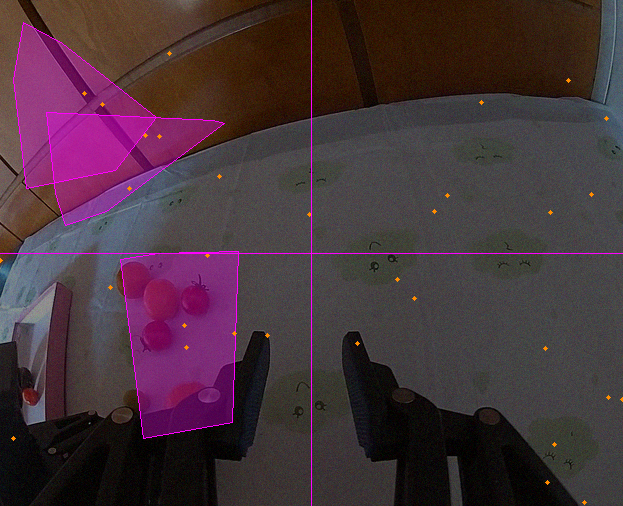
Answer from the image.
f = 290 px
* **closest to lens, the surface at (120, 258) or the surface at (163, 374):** the surface at (163, 374)
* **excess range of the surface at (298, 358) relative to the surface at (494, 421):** 5.3 inches
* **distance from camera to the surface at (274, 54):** 11.7 inches
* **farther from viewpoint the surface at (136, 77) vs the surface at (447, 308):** the surface at (136, 77)
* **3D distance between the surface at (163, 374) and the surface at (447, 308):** 9.4 inches
